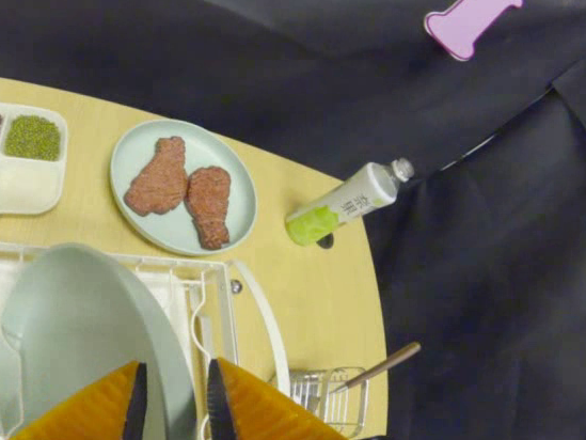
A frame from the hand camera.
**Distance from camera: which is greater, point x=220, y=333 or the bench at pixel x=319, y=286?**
bench at pixel x=319, y=286

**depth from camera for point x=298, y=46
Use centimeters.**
51.0

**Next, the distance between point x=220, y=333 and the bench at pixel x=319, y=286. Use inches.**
8.0

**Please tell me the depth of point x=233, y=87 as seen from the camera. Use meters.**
0.562

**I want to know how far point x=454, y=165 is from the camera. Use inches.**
36.4

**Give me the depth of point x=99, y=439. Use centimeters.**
6.8

